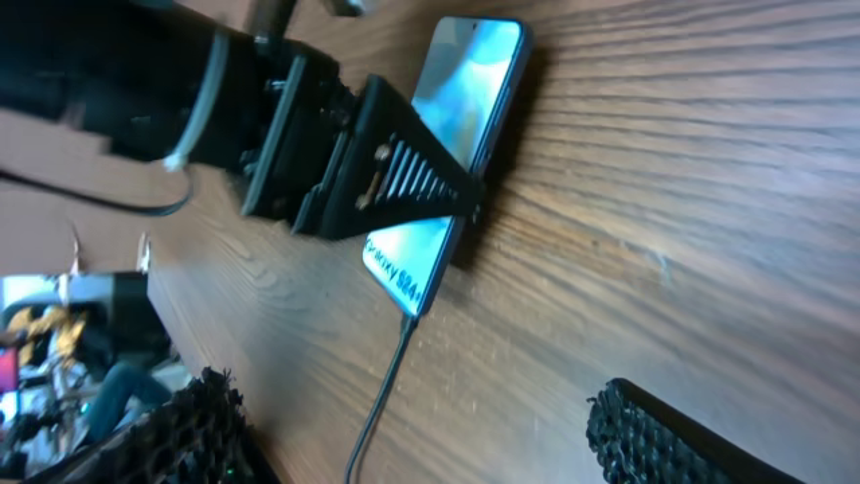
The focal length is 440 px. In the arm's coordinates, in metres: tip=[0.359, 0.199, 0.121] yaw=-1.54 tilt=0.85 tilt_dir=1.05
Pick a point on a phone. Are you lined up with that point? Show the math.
Phone: at (479, 53)
Going straight down, the gripper lands at: (639, 315)
Gap right in the picture ~ -0.068 m
Gap up in the picture ~ 0.125 m
Picture right, in the arm's axes = (cos(yaw), sin(yaw)) = (cos(-1.54), sin(-1.54)) = (0.031, -1.000)
Picture up, in the arm's axes = (-sin(yaw), cos(yaw)) = (1.000, 0.031)
Move = gap right * picture right + gap up * picture up = -0.068 * (0.031, -1.000) + 0.125 * (1.000, 0.031) = (0.123, 0.072) m
Goal = tip + move = (0.359, 0.199) + (0.123, 0.072) = (0.482, 0.271) m
Distance to move = sqrt(0.123**2 + 0.072**2) = 0.143 m
Lined up (within 0.02 m)? 0.143 >= 0.02, so no
